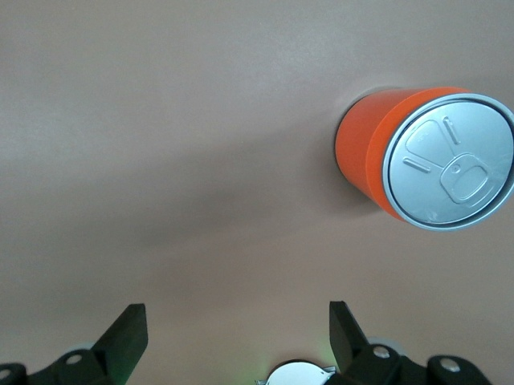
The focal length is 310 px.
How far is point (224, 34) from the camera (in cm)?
50.6
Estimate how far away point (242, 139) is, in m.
0.557
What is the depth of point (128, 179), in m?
0.577
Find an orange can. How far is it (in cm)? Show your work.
Location: (427, 151)
Edges: (424, 89), (424, 228)
Span in the image = 228 - 89 = 139 px
Actual span ≈ 16.8 cm
Distance = focal length * actual span / span in the image = 310 * 16.8 / 139 = 37.5 cm
